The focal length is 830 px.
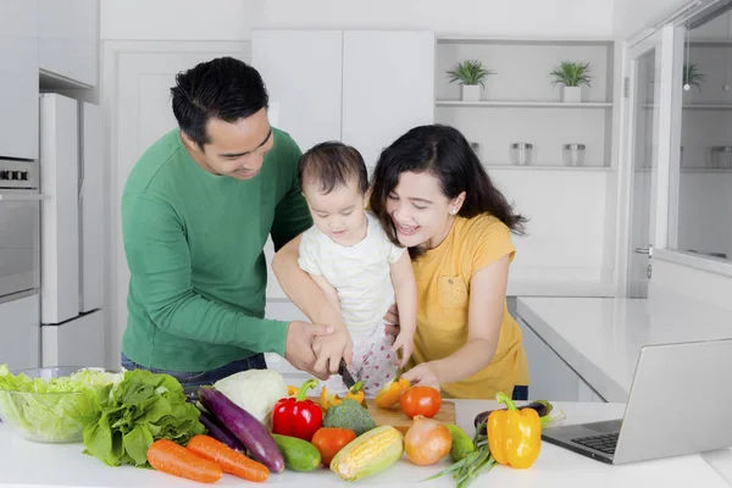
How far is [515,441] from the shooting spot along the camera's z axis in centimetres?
130

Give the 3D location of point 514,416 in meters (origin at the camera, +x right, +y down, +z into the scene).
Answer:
(0.23, 0.27, 1.30)

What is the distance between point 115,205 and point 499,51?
8.26 feet

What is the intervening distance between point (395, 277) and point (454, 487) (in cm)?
87

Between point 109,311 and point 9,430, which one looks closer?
point 9,430

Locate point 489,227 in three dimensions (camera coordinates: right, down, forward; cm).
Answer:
(31, -4, 207)

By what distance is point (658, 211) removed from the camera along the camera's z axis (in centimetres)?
409

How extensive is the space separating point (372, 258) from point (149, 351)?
24.0 inches

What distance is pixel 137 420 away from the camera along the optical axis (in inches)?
51.5

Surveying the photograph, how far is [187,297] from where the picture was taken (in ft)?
6.23

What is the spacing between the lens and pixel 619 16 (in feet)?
15.5

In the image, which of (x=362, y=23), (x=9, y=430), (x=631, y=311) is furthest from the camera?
(x=362, y=23)

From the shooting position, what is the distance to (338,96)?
15.1 feet

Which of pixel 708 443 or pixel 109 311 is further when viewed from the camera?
pixel 109 311

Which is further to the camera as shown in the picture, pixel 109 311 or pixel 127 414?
pixel 109 311

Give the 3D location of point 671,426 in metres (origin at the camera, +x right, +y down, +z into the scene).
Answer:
(0.50, 0.30, 1.35)

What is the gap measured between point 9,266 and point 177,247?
7.65 ft

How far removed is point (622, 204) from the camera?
4801 mm

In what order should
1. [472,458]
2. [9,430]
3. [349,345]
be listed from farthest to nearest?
[349,345], [9,430], [472,458]

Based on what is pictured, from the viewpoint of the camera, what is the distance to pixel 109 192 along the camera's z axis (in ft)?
16.6

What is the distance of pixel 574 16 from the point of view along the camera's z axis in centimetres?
487

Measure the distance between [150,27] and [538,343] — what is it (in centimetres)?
299

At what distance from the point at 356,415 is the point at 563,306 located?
7.68ft
